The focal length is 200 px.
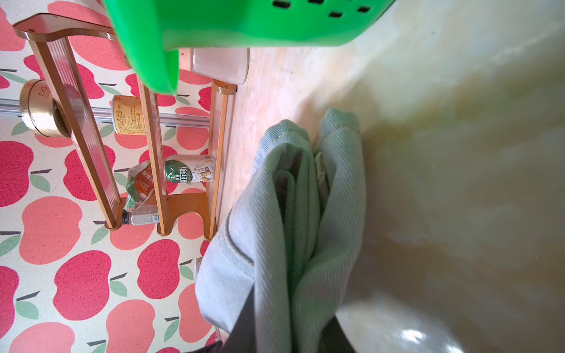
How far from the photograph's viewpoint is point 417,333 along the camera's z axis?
8.2 centimetres

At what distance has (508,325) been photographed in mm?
58

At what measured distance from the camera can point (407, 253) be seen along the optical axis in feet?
0.277

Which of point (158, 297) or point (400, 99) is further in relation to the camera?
point (158, 297)

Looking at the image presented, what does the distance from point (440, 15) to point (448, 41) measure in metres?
0.010

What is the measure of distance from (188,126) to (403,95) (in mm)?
907

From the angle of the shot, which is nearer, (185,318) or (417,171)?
(417,171)

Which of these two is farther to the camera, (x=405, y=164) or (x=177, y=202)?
(x=177, y=202)

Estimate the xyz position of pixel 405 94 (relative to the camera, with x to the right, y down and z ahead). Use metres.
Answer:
(0.052, -0.030, 0.083)

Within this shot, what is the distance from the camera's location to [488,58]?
2.37 inches

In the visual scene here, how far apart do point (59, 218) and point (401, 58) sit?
958 millimetres

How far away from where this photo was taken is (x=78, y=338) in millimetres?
603

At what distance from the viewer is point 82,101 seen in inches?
16.82

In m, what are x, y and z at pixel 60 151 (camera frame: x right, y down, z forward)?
(-0.745, -0.064, 0.663)

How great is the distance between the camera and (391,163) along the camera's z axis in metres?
0.089

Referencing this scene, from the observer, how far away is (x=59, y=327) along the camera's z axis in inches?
23.26

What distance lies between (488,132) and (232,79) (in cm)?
30.9
